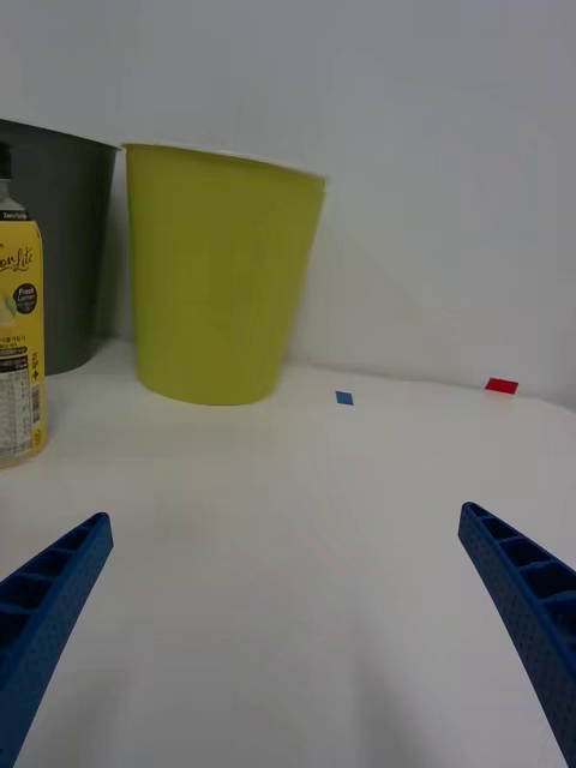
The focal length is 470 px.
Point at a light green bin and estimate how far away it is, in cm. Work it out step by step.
Location: (222, 276)
Opposite edges: (192, 402), (227, 156)
Span in pixels = √((227 - 192)² + (402 - 156)²) = 248 px
Physical span ≈ 22.6 cm
Distance = focal length · physical span / span in pixels = 470 · 22.6 / 248 = 42.8 cm
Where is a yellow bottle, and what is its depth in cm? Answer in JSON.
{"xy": [18, 348], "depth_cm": 30.0}
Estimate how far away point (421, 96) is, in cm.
51.6
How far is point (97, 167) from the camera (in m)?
0.440
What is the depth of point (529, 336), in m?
0.634
